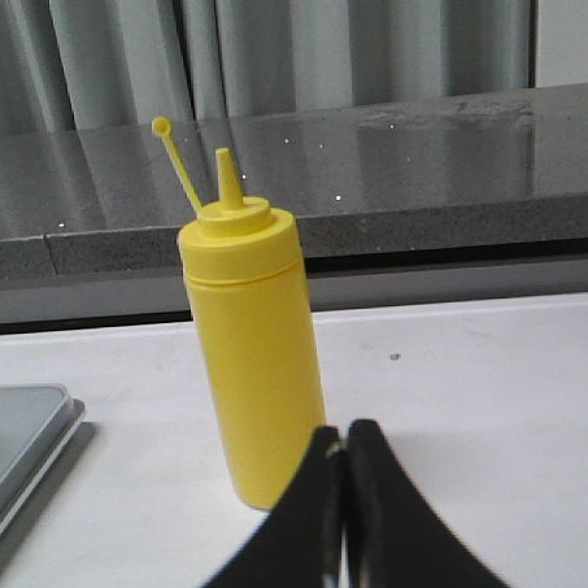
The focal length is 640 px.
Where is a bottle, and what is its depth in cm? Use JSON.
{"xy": [240, 252], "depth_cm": 30.6}
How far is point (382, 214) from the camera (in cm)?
56.0
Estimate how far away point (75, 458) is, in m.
0.44
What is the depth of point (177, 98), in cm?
112.5
